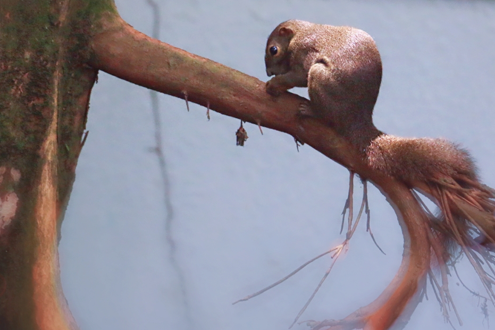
What distance separates the squirrel at <354, 101> from the camera? Answer in metres. Tell me briefly.
The scene depth at the squirrel at <354, 101> is 0.781 m.
how far away is the spot at pixel <469, 209> from the camera in this shot
Answer in metres. Answer in a sentence.
The spot at pixel <469, 209> appears at a camera distance of 0.721 m.
Estimate depth: the spot at pixel <24, 185>. Answer in metres. Answer in a sentence.
From where the picture was taken, the spot at pixel <24, 185> is about 0.712 m away.
how far apart the spot at pixel <25, 66> and the squirrel at <354, 101>
Answer in metres. Answer in a sentence.
The segment joining the spot at pixel <25, 66> and the squirrel at <354, 101> has a length of 0.277 m.
Estimate how far from the lens the spot at pixel <2, 212> is. Answer in metres. Answer in a sentence.
Seen from the camera, the spot at pixel <2, 212> lies at a depth of 0.705 m.
Tell me the distance from the viewpoint to the spot at pixel <25, 66>. Answer in metres. Answer in a sentence.
The distance between the camera and the spot at pixel <25, 66> comes out to 0.715 m.
How far from the spot at pixel <24, 185> is the spot at pixel <2, 212>? Answer in metres. Answer in a sentence.
The spot at pixel <2, 212> and the spot at pixel <24, 185> are 0.026 m apart.
